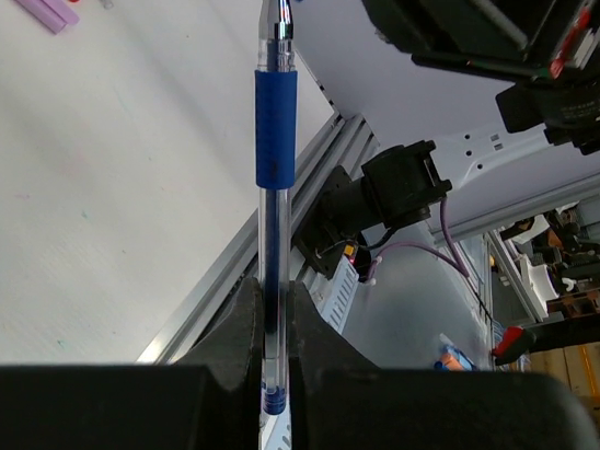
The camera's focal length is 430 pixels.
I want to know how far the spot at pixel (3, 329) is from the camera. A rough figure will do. Approximately 23 cm.
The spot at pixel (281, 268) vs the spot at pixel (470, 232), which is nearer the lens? The spot at pixel (281, 268) is closer to the camera.
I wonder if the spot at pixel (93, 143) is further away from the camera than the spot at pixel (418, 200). No
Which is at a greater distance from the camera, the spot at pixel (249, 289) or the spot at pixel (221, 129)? I'd go with the spot at pixel (221, 129).
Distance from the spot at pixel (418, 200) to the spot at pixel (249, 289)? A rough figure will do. Approximately 37 cm.
